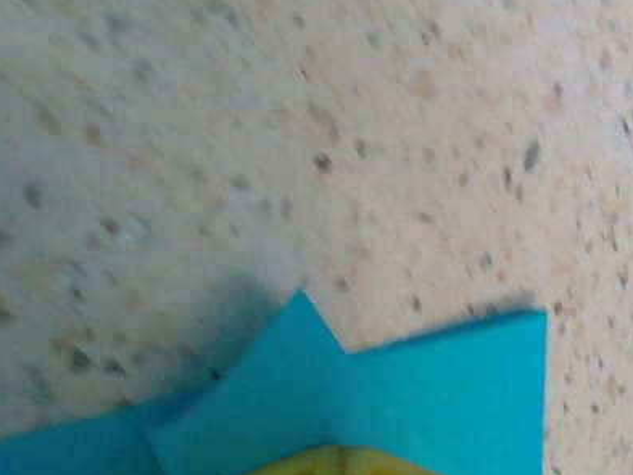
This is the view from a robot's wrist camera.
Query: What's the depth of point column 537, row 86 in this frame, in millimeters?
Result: 106 mm.
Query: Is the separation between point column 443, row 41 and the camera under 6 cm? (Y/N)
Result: N.
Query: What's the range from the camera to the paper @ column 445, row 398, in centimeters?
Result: 10.2 cm.
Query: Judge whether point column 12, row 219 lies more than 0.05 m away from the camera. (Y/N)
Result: Y.
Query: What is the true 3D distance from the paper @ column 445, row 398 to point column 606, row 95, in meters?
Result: 0.064 m.
